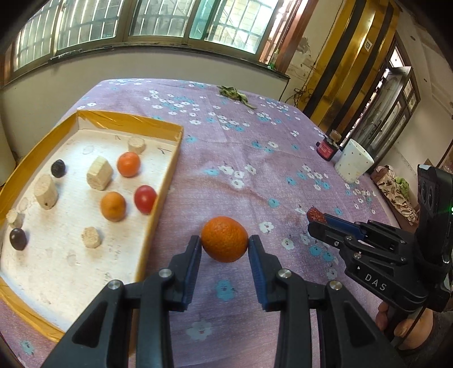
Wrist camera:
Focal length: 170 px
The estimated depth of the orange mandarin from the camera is 4.4 inches.
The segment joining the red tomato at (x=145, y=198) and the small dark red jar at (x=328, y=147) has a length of 19.3 inches.
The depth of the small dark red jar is 17.0 inches.
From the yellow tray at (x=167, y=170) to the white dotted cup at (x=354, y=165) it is 18.3 inches.
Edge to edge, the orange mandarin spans 1.3 inches.
